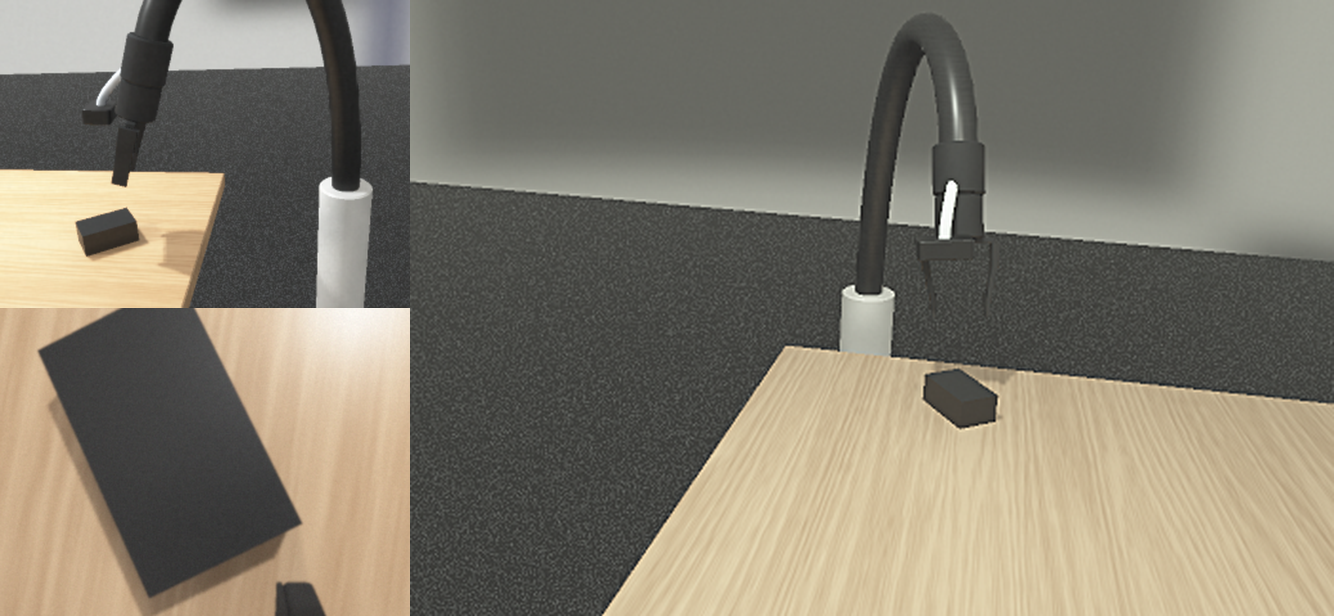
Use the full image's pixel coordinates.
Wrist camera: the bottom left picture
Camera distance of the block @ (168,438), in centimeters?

About 15.8 cm

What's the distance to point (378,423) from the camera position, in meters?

About 0.185 m

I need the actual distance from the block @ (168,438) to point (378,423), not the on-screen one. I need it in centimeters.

About 8.1 cm

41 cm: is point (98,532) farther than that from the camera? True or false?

False

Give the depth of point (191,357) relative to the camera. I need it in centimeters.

About 15.7 cm

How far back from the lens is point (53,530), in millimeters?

About 200 mm

